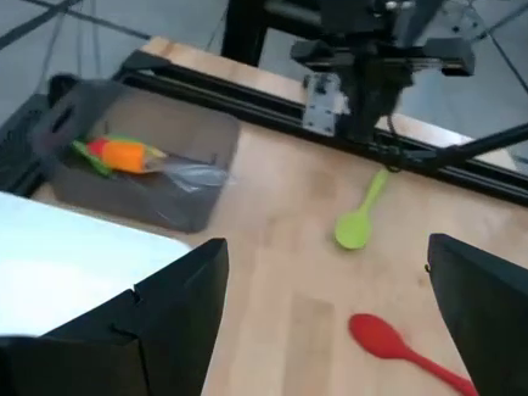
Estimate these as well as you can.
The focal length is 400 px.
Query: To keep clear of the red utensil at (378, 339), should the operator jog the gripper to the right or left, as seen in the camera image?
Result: left
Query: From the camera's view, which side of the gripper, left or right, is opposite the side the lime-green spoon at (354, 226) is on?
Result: left
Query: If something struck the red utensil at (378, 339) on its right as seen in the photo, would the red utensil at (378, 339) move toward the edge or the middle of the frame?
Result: the middle
